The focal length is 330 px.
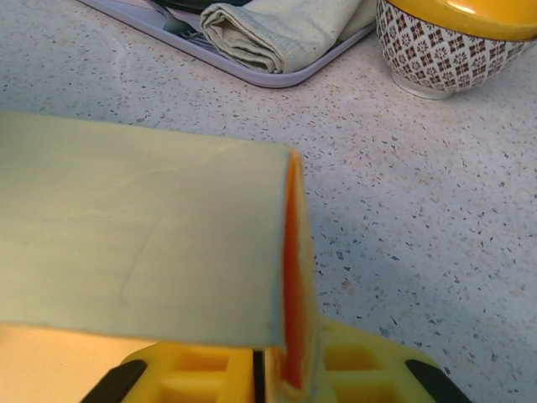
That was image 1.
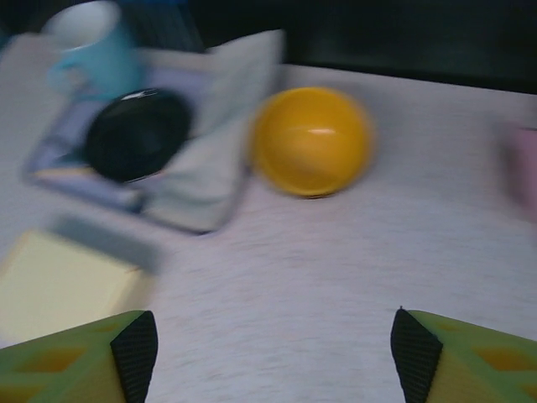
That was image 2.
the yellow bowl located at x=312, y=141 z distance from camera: 338 mm.
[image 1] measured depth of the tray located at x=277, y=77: 234 mm.
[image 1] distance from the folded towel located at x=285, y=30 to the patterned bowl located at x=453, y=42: 122 mm.
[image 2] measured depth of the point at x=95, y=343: 69 mm.
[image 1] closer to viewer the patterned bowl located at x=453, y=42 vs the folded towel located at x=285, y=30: The patterned bowl.
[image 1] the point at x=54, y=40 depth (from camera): 270 mm.
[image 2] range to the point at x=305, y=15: 385 mm.
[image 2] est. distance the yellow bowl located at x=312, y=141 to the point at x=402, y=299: 177 mm.
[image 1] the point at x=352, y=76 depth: 272 mm.
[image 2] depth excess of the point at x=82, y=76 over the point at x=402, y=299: 96 mm.
